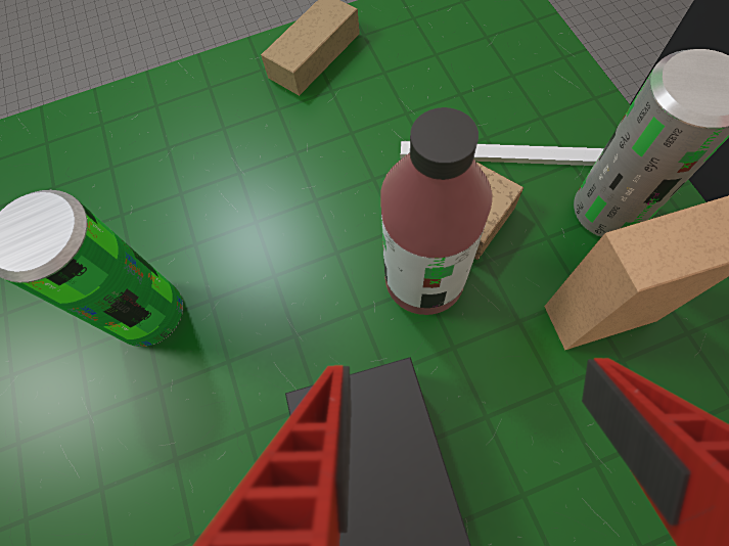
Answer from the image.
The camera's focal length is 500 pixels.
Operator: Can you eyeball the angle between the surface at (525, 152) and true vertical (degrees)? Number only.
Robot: 89
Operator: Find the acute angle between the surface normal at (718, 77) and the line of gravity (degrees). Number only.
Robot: 0
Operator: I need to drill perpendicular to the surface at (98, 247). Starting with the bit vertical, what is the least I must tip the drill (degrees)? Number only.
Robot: 90
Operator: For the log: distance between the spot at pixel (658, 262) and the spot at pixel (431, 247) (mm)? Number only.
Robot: 110
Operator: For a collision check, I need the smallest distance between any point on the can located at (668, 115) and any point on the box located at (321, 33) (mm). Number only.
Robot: 246
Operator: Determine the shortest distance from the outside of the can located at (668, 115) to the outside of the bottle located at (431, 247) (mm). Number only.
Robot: 95
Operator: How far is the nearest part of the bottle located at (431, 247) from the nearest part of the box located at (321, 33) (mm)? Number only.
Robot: 176
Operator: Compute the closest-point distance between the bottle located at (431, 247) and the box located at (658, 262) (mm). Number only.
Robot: 58
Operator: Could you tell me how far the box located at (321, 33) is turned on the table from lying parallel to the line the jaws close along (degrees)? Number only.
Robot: 52
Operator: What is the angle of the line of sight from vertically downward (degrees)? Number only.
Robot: 23
